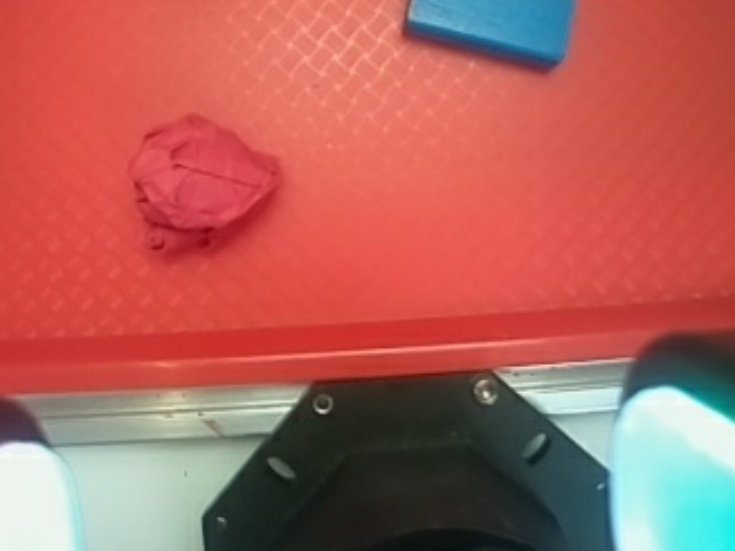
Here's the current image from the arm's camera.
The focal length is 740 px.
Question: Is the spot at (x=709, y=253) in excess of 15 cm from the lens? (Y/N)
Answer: Y

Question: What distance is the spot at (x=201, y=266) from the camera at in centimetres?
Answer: 28.4

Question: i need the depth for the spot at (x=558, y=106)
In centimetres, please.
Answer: 28.5

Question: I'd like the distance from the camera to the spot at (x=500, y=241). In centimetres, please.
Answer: 28.7

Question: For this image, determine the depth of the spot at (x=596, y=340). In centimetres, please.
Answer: 28.0

